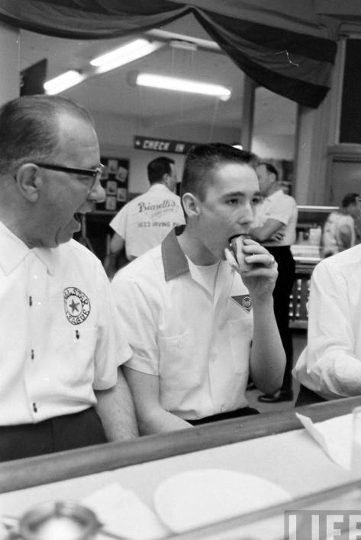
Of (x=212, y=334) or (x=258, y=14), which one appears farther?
(x=258, y=14)

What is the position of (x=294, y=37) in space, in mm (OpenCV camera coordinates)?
(1216, -2463, 5797)

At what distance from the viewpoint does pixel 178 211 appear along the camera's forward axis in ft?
13.6

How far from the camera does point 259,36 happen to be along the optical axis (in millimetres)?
5284

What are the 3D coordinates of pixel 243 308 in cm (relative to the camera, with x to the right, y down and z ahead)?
(21, 13, 179)

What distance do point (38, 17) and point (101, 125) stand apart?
297 inches

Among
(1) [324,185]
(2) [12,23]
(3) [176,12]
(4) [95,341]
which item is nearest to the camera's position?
(4) [95,341]

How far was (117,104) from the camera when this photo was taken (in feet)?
34.6

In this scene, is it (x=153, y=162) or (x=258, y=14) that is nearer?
(x=153, y=162)

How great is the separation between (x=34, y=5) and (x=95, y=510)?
3.95 meters

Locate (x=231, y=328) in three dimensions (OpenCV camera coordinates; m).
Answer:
(0.17, 0.19, 1.77)

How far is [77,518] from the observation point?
1.77 ft

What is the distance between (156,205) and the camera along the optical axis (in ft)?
13.6

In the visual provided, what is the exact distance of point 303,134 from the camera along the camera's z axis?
22.0 feet

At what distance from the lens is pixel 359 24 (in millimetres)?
6407

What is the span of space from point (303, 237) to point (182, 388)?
4391 mm

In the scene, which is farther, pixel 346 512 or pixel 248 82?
pixel 248 82

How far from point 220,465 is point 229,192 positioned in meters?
0.99

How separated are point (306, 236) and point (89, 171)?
472 centimetres

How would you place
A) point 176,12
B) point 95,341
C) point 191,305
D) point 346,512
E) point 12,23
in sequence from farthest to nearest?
1. point 176,12
2. point 12,23
3. point 191,305
4. point 95,341
5. point 346,512

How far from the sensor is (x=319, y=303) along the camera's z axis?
1.78 metres

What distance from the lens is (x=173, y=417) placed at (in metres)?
1.55

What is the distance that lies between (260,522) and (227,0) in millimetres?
5525
